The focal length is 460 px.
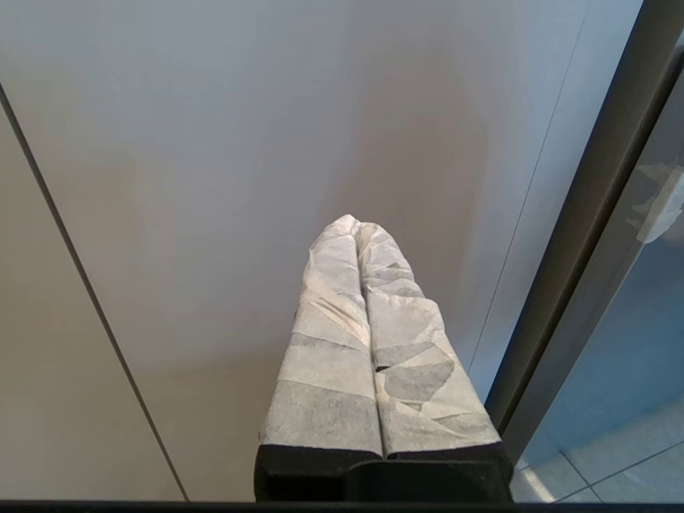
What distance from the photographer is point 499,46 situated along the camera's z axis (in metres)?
0.384

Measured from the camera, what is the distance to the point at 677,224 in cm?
52.2

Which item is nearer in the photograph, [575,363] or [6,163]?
[6,163]

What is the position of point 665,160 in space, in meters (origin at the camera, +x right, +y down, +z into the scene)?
(0.330, -0.098, 0.491)

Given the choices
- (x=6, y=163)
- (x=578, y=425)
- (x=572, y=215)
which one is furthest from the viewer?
(x=578, y=425)

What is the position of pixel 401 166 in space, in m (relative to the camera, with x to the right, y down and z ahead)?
(0.053, -0.082, 0.426)

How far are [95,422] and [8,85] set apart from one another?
0.367 m

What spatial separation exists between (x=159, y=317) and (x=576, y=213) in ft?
1.694

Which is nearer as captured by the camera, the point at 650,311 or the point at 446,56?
the point at 446,56

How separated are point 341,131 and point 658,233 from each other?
0.383 m

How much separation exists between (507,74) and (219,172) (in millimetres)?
258

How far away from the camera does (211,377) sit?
0.515 meters

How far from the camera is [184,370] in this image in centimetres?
49.4

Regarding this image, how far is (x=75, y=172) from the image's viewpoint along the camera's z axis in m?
0.320

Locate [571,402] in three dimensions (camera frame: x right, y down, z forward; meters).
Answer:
(0.377, 0.242, 0.781)

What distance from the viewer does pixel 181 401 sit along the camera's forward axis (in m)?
0.523

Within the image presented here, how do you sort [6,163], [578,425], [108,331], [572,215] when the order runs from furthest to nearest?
[578,425]
[572,215]
[108,331]
[6,163]

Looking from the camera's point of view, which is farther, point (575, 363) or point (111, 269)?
point (575, 363)

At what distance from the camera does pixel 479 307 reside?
0.630 metres

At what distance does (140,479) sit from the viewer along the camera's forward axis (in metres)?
0.592

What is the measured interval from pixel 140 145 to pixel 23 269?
0.468ft

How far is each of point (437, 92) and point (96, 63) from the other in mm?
256

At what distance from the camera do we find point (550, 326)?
0.715m
